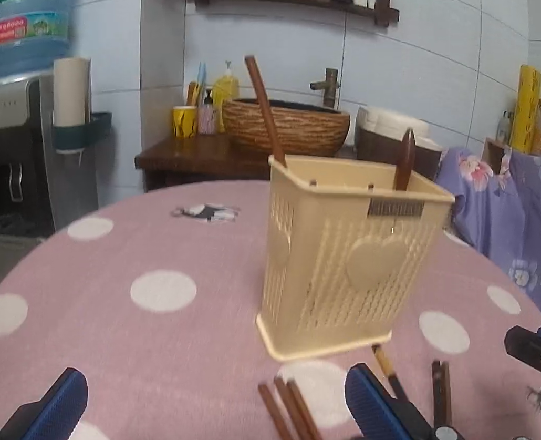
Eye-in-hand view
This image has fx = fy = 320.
Q: How far back from the brown chopstick at <266, 112> is the dark wooden utensil at <405, 157> along the optical axis? Roughly is fine.
A: About 45 millimetres.
Q: Between the brown chopstick at <266, 112> and the dark wooden utensil at <405, 157>, how far is it? Roughly is fine.
A: About 133 millimetres.
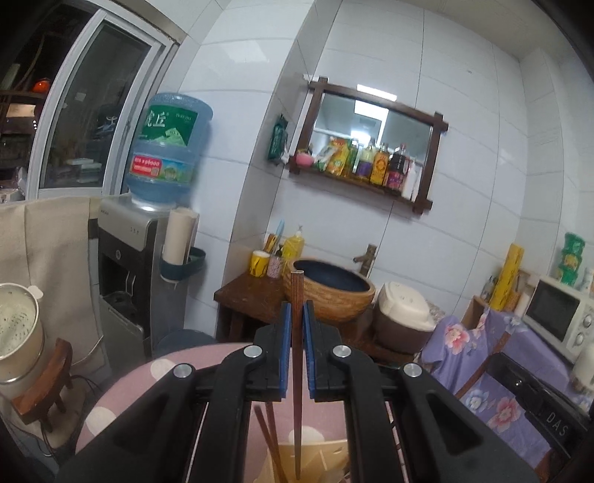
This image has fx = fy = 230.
Q: How far back from point <178, 78> is point <467, 320> along the optical axis? Roughly is fine.
A: About 303 millimetres.
Q: Between point <368, 83> and point <427, 351>, how far is it? Roughly is fine.
A: About 1314 millimetres.
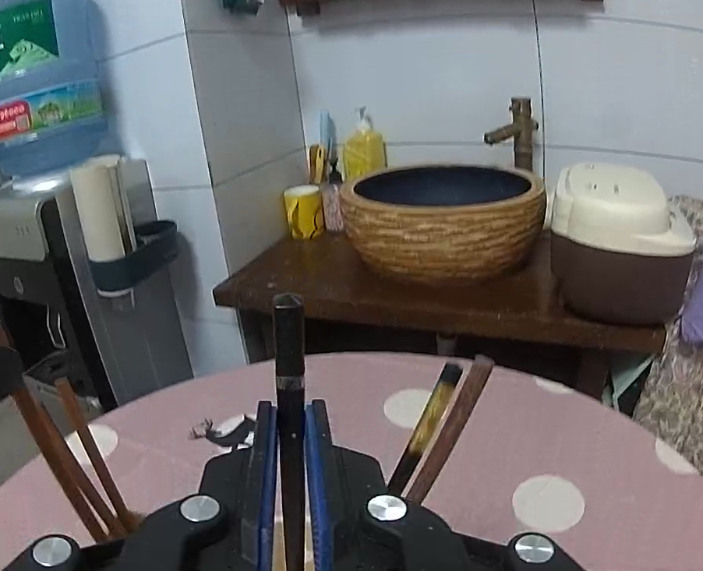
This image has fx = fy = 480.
Q: How far back from the woven-look basin at <441, 223> is point <320, 195> along the optical axis? Roughly is fine.
A: About 364 millimetres.
Q: Between point <236, 46> and the woven-look basin at <441, 223>, how far is it? Roughly is fine.
A: About 566 millimetres.
